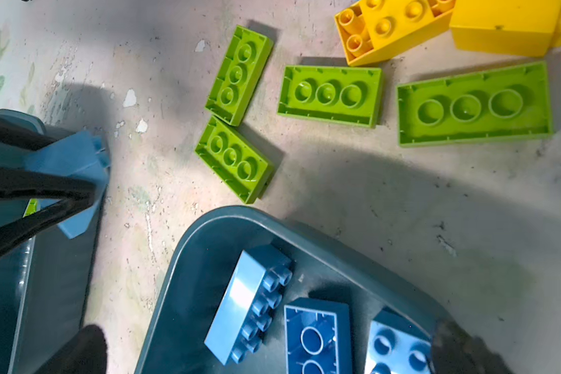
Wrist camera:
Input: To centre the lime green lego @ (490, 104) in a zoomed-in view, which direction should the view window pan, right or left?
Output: Right
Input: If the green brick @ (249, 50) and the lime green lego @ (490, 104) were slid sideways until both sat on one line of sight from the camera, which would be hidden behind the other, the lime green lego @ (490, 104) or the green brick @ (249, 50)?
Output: The green brick
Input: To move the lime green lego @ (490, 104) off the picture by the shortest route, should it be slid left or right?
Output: Right
